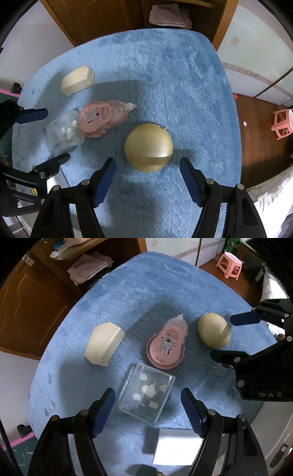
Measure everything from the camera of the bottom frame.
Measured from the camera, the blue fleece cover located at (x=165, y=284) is 7 inches away.
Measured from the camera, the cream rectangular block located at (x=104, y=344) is 5 inches away.
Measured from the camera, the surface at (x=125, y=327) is 6 inches away.
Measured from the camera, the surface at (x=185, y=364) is 6 inches away.
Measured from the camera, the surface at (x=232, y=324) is 5 inches away.
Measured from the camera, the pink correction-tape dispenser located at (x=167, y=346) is 5 inches away.
